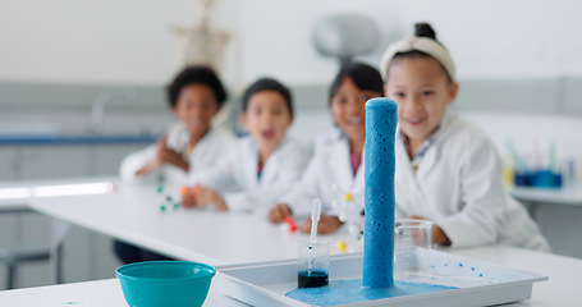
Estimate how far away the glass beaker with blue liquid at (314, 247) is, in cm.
115.5
